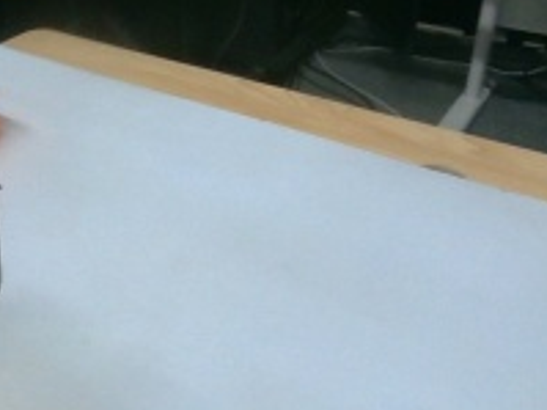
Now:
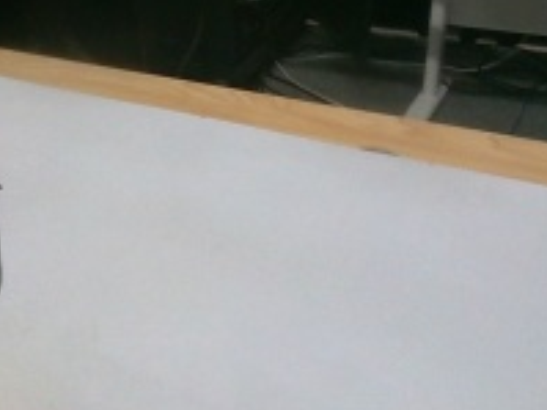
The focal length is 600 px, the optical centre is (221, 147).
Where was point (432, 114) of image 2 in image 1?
[474, 117]
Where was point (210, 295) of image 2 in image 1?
[272, 317]
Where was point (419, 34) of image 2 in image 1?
[464, 32]
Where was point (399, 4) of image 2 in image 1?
[447, 0]
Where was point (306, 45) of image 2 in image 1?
[346, 36]
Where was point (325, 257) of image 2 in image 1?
[392, 285]
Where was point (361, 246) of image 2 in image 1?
[430, 276]
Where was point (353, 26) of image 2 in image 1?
[398, 21]
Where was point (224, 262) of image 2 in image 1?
[286, 282]
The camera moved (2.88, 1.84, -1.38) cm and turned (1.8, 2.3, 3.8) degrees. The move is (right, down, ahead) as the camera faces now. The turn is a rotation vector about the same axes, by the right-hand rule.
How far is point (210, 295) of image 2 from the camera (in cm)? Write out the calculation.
In image 1: (272, 317)
Lens distortion: small
Corrected for the turn = (272, 317) rotated by (-1.8, -2.3, -3.8) degrees = (260, 334)
Shift in x = 260 - 210 = 50 px
Pixels from centre = 260 - 221 = 39 px
Depth = (focal length · move right - pixels from centre · move ahead) / shift = (600 · 2.88 - 39 · (-1.38)) / 50 = (1728 - (-53.82)) / 50 = 1781.82 / 50 = 35.6 cm
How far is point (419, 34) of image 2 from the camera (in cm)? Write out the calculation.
In image 1: (464, 32)
Lens distortion: small
Corrected for the turn = (464, 32) rotated by (-1.8, -2.3, -3.8) degrees = (428, 38)
Shift in x = 428 - 419 = 9 px, too small to triangulate
Depth by eye ≈ 218.6 cm
